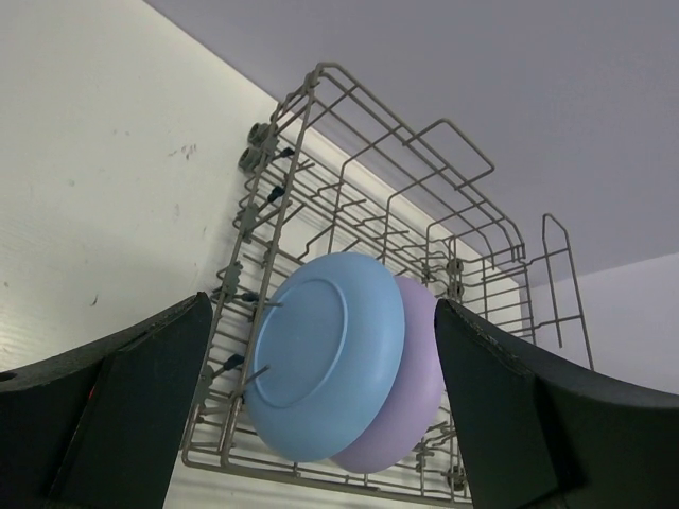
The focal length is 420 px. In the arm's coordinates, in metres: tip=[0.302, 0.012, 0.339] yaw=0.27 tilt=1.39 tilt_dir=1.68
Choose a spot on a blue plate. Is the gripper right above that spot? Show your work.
Blue plate: pixel (329, 345)
Where the gripper would land: (88, 392)
Gap right in the image: about 0.130 m
Gap up in the image: about 0.035 m
Image right, in the arm's axes = (cos(yaw), sin(yaw)) = (cos(0.27), sin(0.27)) = (0.964, 0.267)
Image up, in the arm's axes = (-sin(yaw), cos(yaw)) = (-0.267, 0.964)
Move = gap right * image right + gap up * image up = 0.130 * (0.964, 0.267) + 0.035 * (-0.267, 0.964) = (0.116, 0.068) m
New position = tip + move = (0.302, 0.012) + (0.116, 0.068) = (0.418, 0.080) m
Distance to move = sqrt(0.116^2 + 0.068^2) = 0.134 m
Lined up (within 0.02 m)? 0.134 >= 0.02, so no
